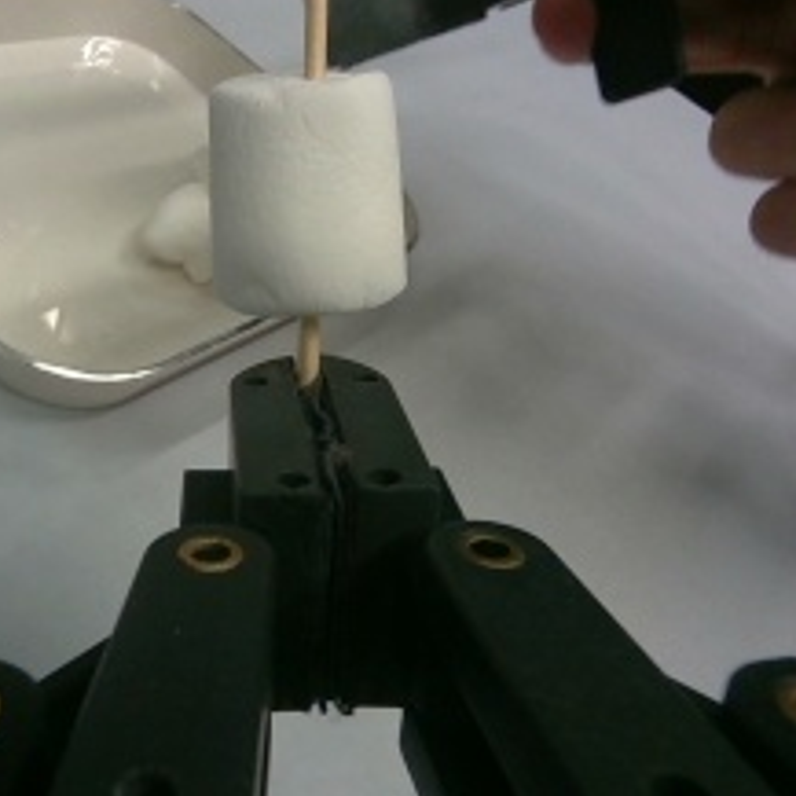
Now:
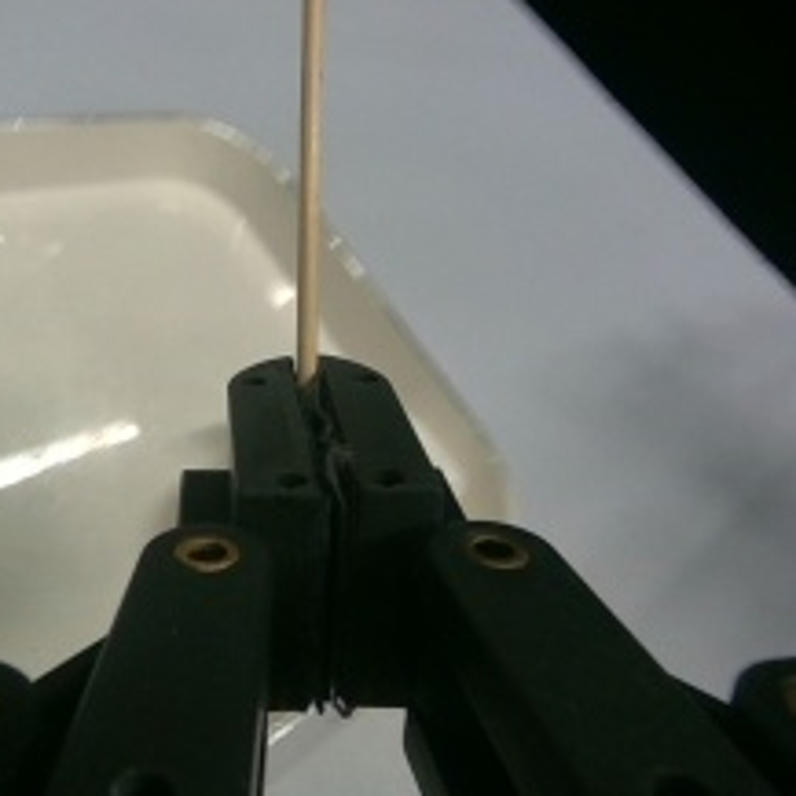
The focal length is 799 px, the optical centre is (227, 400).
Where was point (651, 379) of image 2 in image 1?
[551, 161]
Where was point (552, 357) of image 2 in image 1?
[456, 147]
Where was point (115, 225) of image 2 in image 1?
[59, 66]
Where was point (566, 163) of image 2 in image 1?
hidden
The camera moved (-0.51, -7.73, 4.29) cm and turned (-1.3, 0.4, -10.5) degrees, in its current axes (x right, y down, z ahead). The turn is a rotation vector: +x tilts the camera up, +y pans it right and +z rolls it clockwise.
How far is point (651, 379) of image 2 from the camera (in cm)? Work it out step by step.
Match in image 1: (551, 161)
Lens distortion: small
Corrected for the turn = (551, 161) rotated by (1.3, -0.4, 10.5) degrees = (586, 205)
Disparity in y = 205 - 379 = -174 px
Pixels from centre = 205 - 400 = -195 px
Depth = (focal length × move down - pixels from centre × move ahead) / disparity = (799 × (-7.73) - (-195) × 4.29) / (-174) = (-6176.27 - (-836.55)) / (-174) = -5339.72 / (-174) = 30.7 cm
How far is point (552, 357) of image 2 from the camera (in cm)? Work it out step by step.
Match in image 1: (456, 147)
Lens distortion: small
Corrected for the turn = (456, 147) rotated by (1.3, -0.4, 10.5) degrees = (496, 173)
Disparity in y = 173 - 357 = -184 px
Pixels from centre = 173 - 400 = -227 px
Depth = (focal length × move down - pixels from centre × move ahead) / disparity = (799 × (-7.73) - (-227) × 4.29) / (-184) = (-6176.27 - (-973.83)) / (-184) = -5202.44 / (-184) = 28.3 cm
